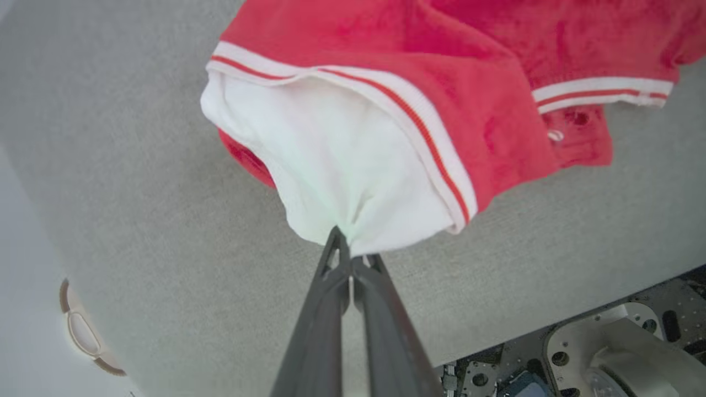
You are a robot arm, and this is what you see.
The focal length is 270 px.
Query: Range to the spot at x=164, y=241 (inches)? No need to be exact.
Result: ~10in
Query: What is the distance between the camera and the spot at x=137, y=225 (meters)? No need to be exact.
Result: ~0.26m
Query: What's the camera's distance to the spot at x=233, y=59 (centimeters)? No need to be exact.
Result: ~14cm
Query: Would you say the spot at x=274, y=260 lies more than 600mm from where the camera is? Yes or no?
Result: No
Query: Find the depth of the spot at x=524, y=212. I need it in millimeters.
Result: ~199mm
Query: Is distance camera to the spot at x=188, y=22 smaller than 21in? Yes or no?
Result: Yes
